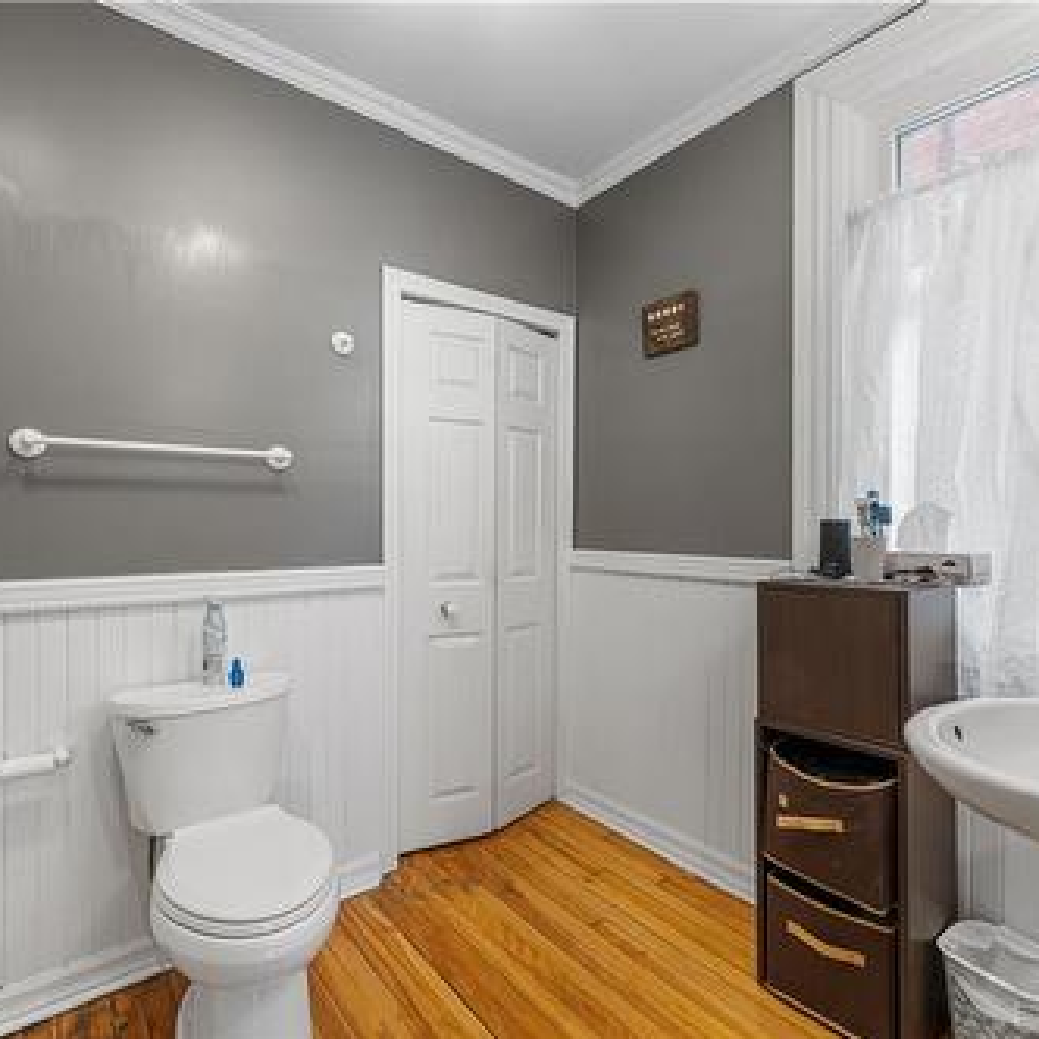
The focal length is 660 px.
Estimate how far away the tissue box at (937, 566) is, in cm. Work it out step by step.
Edges: (883, 566), (992, 569)
True size ≈ 26.1 cm
Apparent size = √((992 − 883)² + (569 − 566)²) = 109 px
Distance = focal length × true size / apparent size = 660 × 26.1 / 109 = 158.0 cm
